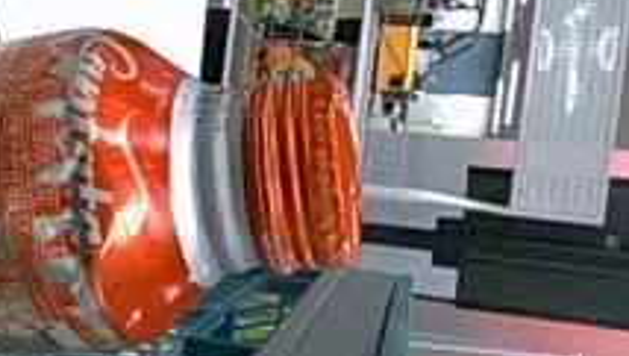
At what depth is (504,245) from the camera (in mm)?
1442

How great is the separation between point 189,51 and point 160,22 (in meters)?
0.085

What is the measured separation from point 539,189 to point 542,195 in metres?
0.014

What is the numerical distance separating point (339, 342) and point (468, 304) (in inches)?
53.49

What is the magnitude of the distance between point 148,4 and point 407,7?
0.946 metres

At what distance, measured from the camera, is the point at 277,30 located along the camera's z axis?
1.491m

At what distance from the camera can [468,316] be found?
2.204 meters

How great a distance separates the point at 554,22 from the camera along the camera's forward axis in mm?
1477

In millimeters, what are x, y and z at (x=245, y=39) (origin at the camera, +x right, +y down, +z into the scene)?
(-162, -314, 1458)

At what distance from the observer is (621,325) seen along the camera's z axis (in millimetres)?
1527

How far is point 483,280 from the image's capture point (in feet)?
4.990

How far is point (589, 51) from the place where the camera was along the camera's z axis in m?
1.464

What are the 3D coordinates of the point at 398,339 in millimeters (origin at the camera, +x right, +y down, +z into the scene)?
(37, 74, 296)

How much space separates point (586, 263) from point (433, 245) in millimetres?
314

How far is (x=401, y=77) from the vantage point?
775.3cm

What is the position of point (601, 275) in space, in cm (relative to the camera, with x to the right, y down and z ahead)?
(61.1, 21.2, 145.2)

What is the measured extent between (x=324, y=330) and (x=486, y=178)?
1356 mm

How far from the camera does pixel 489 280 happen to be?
1519 mm
